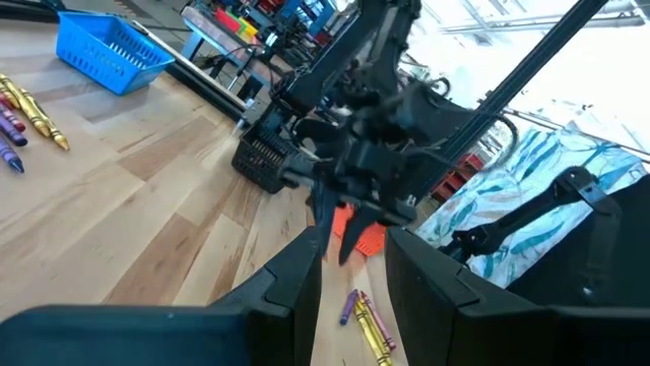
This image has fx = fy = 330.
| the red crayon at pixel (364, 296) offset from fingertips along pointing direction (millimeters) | 308 |
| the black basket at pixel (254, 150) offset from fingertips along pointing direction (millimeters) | 413 |
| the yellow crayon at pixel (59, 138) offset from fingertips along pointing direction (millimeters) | 223 |
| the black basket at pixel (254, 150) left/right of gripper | left |
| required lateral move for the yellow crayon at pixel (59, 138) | left |
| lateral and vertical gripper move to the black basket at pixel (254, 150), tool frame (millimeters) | left 128, then down 71 |
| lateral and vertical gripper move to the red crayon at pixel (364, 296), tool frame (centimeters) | right 4.3, then down 26.7 |
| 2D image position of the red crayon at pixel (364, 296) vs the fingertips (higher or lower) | lower |
